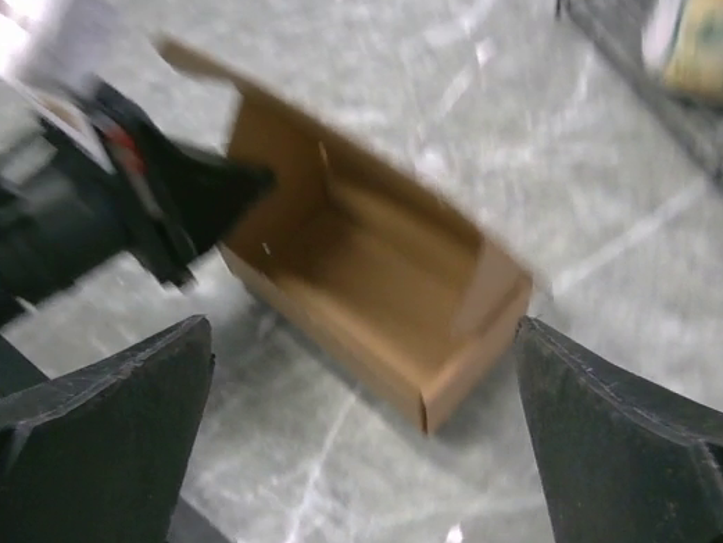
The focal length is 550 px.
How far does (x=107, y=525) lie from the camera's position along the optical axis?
9.7 cm

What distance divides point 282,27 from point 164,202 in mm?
333

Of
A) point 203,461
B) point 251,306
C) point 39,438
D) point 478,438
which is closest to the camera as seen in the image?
point 39,438

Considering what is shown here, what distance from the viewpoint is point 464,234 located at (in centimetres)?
32.0

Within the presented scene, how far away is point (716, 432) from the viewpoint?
72mm

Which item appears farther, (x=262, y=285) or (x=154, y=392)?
(x=262, y=285)

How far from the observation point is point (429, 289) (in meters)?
0.363

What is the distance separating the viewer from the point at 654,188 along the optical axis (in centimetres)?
37.7

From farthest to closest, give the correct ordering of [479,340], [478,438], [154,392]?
[478,438], [479,340], [154,392]

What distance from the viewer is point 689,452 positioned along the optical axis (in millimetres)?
65

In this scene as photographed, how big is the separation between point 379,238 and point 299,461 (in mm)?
156

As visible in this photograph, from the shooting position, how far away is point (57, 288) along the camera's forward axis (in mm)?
261

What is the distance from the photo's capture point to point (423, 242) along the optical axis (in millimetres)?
358

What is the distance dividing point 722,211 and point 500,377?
0.636ft

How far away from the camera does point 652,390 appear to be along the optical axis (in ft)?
0.303

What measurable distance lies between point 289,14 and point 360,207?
0.269 meters

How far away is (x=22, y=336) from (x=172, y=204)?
21.4 cm

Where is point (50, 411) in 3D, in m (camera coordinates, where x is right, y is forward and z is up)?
(-0.048, 0.085, -0.021)

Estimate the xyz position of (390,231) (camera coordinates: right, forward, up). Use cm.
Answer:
(2.0, 37.5, 2.8)

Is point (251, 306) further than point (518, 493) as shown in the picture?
Yes

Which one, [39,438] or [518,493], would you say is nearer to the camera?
[39,438]

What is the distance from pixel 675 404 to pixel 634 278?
0.291 m

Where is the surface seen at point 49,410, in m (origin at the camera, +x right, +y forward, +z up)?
(-0.048, 0.086, -0.021)
